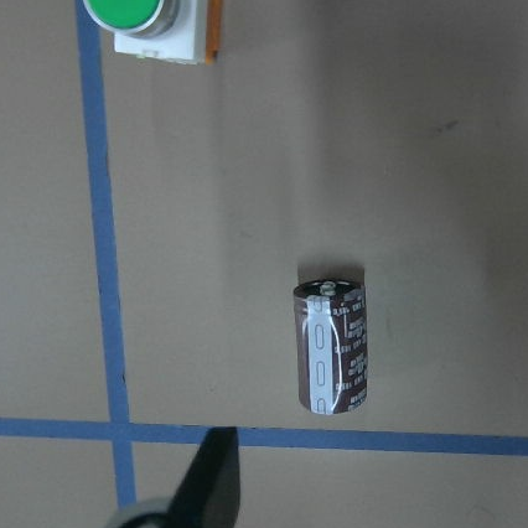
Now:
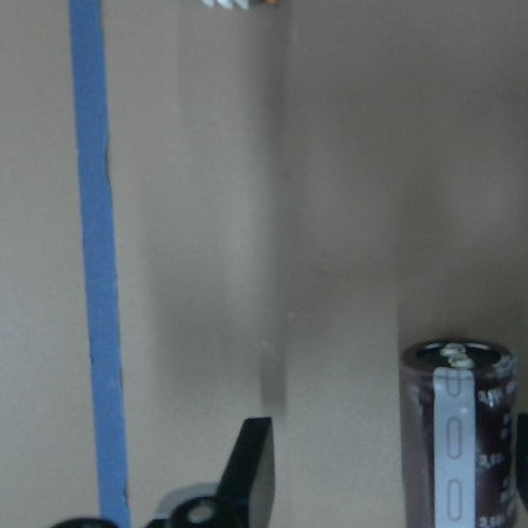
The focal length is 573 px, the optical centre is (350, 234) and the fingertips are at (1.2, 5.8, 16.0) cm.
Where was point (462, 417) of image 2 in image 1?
[323, 324]
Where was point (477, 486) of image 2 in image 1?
[333, 365]
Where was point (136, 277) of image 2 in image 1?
[128, 237]
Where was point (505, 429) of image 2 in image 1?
[351, 331]
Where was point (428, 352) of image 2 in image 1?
[312, 287]
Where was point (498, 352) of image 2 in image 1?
[354, 286]
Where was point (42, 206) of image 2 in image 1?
[65, 191]
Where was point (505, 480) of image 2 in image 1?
[352, 362]
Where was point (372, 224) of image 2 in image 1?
[279, 205]
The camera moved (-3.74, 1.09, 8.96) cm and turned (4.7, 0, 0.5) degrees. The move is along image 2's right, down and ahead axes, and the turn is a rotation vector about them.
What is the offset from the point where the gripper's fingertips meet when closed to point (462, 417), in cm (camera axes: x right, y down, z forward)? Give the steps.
In image 1: (323, 324)
Lens distortion: small
Corrected for the turn = (323, 324) rotated by (-4.7, 0, -0.5) degrees = (324, 373)
Parallax in x = 324 - 462 = -138 px
Pixels from centre = 324 - 350 = -26 px
Depth = (focal length × move right - pixels from centre × move ahead) / parallax = (573 × (-3.74) - (-26) × 8.96) / (-138) = (-2143.02 - (-232.96)) / (-138) = -1910.06 / (-138) = 13.8 cm
Right of the camera = (x - centre x) × depth / focal length = (462 - 350) × 13.8 / 573 = 2.7 cm
Down from the camera = (y - centre y) × depth / focal length = (417 - 234) × 13.8 / 573 = 4.4 cm
From the fingertips = (right, down, depth) - fingertips = (2.7, 4.4, 13.8) - (1.2, 5.8, 16.0) = (1.5, -1.4, -2.2) cm
Is that point where the fingertips would close? maybe
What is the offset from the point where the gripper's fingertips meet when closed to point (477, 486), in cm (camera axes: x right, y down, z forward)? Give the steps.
In image 1: (333, 365)
Lens distortion: small
Corrected for the turn = (333, 365) rotated by (-4.7, 0, -0.5) degrees = (334, 416)
Parallax in x = 334 - 477 = -143 px
Pixels from centre = 334 - 350 = -16 px
Depth = (focal length × move right - pixels from centre × move ahead) / parallax = (573 × (-3.74) - (-16) × 8.96) / (-143) = (-2143.02 - (-143.36)) / (-143) = -1999.66 / (-143) = 14.0 cm
Right of the camera = (x - centre x) × depth / focal length = (477 - 350) × 14.0 / 573 = 3.1 cm
Down from the camera = (y - centre y) × depth / focal length = (486 - 234) × 14.0 / 573 = 6.2 cm
From the fingertips = (right, down, depth) - fingertips = (3.1, 6.2, 14.0) - (1.2, 5.8, 16.0) = (1.9, 0.4, -2.0) cm
Is that point where the fingertips would close? yes
